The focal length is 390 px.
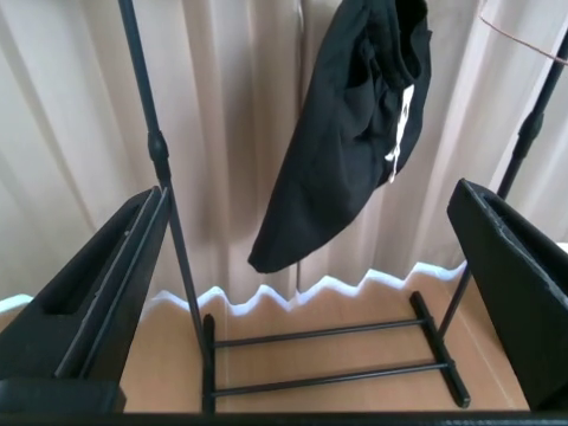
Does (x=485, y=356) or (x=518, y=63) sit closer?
(x=518, y=63)

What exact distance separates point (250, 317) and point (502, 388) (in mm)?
862

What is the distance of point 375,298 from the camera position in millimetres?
1484

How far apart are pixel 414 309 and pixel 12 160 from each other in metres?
1.398

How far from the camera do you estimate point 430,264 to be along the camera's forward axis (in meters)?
1.445

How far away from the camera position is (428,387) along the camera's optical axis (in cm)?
121.5

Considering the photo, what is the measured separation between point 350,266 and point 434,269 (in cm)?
35.5

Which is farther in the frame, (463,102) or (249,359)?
(249,359)

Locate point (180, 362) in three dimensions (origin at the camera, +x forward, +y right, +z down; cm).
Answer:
(127.2, -34.4, 49.7)

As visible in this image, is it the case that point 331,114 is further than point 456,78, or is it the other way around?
point 456,78

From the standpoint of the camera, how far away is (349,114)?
24.81 inches

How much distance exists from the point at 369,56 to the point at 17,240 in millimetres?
1274

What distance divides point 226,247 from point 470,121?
82.5 cm

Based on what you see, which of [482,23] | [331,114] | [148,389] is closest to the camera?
[331,114]

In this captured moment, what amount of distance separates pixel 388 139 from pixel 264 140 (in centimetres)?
43.4

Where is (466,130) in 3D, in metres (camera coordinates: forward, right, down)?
(1.069, 0.507, -0.229)

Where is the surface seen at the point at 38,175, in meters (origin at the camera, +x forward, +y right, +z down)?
(1.120, -0.722, -0.110)

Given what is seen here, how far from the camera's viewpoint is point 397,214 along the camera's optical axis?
1271 mm

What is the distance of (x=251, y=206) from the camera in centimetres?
120.1

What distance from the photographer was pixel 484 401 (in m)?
1.188

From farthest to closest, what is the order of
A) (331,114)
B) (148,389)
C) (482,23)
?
(148,389), (482,23), (331,114)

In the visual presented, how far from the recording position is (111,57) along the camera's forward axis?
0.919 metres

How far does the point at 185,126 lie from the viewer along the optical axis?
1.026 meters
